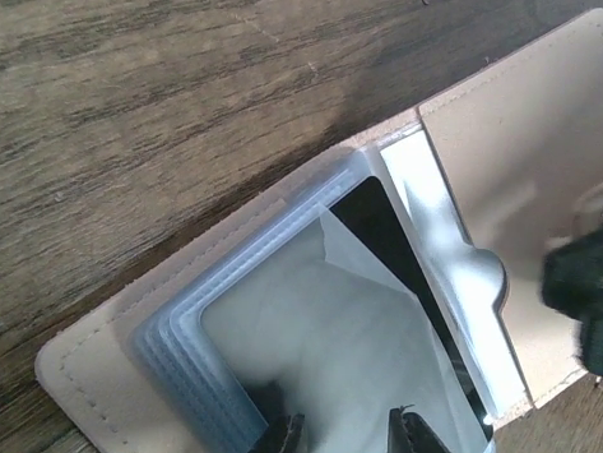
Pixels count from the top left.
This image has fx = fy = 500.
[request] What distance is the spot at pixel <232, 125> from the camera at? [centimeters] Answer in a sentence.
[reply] Looking through the camera, the spot at pixel <232, 125> is about 11.2 cm away.
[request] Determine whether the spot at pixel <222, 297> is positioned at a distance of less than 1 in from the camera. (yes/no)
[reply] no
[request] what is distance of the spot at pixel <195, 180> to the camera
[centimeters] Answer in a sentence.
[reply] In this image, the depth of the spot at pixel <195, 180> is roughly 10.5 cm.
